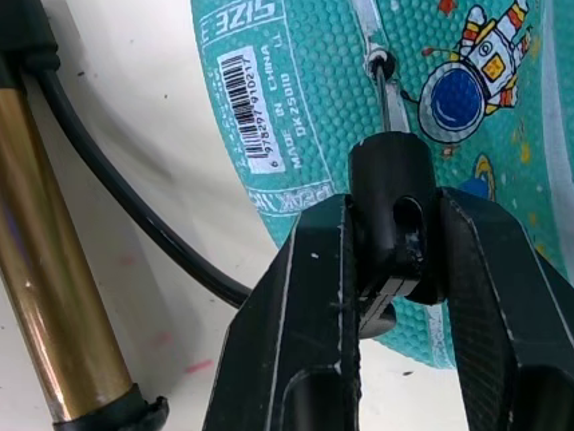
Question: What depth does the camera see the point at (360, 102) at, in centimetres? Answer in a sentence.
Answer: Measured from the camera, the point at (360, 102) is 11.9 centimetres away.

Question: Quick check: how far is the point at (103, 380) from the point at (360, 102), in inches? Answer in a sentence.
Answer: The point at (103, 380) and the point at (360, 102) are 6.1 inches apart.

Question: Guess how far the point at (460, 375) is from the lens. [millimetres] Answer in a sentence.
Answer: The point at (460, 375) lies at roughly 83 millimetres from the camera.

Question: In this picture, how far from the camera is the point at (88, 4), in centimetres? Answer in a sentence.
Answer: Measured from the camera, the point at (88, 4) is 22.4 centimetres away.

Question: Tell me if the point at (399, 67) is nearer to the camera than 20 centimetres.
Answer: yes

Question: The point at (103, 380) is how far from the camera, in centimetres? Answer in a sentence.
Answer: The range from the camera to the point at (103, 380) is 21.2 centimetres.

